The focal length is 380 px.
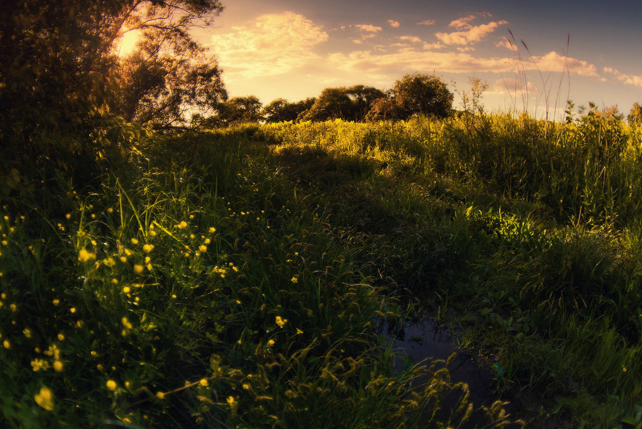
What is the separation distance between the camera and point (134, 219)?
3.08 meters

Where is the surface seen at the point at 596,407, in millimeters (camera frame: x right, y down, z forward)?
(1531, 1070, 2168)

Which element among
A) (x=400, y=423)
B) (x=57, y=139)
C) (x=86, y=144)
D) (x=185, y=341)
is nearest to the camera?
(x=400, y=423)

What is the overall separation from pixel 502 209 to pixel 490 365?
2604 millimetres

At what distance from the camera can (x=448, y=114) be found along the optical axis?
54.6 ft

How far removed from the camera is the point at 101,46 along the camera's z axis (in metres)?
3.64

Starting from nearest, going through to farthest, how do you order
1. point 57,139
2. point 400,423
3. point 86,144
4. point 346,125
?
point 400,423
point 57,139
point 86,144
point 346,125

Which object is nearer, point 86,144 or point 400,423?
point 400,423

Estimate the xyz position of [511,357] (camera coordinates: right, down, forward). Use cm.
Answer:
(122, 91, 248)

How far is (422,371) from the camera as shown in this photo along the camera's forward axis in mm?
2298

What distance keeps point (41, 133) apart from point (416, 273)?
3.33 metres

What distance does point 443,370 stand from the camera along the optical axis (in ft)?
5.45

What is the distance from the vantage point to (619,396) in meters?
2.27

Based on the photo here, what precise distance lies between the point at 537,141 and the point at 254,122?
13.2m

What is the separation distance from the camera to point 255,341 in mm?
2384

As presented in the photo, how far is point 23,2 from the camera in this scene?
317cm

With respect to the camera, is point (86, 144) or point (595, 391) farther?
point (86, 144)

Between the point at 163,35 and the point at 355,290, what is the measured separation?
586 inches

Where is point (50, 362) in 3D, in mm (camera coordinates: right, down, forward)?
(-1289, 706, 1844)

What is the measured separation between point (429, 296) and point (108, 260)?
2.46 m

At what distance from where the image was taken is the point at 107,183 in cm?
359

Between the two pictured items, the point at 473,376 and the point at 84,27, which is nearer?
the point at 473,376

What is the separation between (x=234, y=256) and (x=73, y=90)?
7.24 feet
